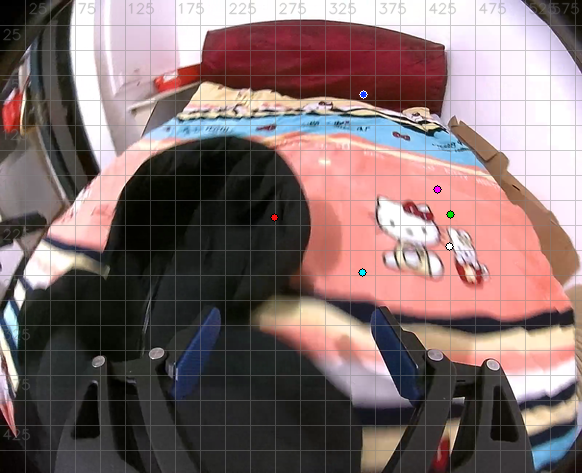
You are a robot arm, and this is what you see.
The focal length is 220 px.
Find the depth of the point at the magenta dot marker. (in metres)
0.498 m
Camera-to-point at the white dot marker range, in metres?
0.364 m
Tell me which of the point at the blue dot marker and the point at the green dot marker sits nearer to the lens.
the point at the green dot marker
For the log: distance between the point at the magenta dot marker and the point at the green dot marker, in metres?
0.109 m
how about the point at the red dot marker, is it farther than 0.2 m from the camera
yes
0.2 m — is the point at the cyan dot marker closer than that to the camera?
no
